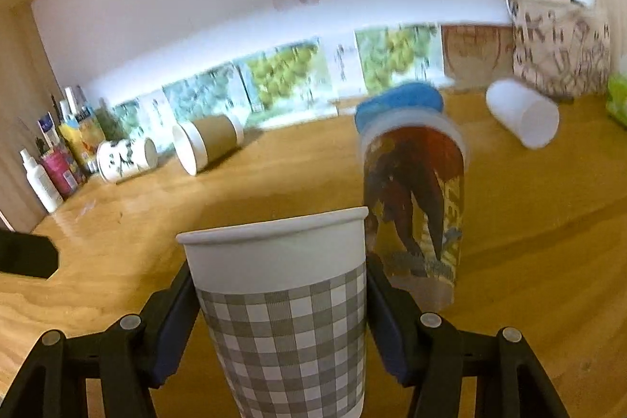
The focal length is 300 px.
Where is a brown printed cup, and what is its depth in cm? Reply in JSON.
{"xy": [413, 151], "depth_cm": 16.2}
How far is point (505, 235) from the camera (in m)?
0.172
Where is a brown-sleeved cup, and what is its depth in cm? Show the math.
Pixel: (204, 140)
Endpoints: (195, 119), (219, 157)
Span in pixels = √((219 − 195)² + (157 − 119)²) = 45 px
True span ≈ 5.8 cm
Distance from the camera = focal length × true span ÷ span in pixels = 300 × 5.8 ÷ 45 = 38.7 cm
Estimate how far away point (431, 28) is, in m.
0.397
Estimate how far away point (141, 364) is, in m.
0.061
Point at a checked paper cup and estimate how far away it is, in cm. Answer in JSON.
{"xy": [281, 289], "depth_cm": 7.2}
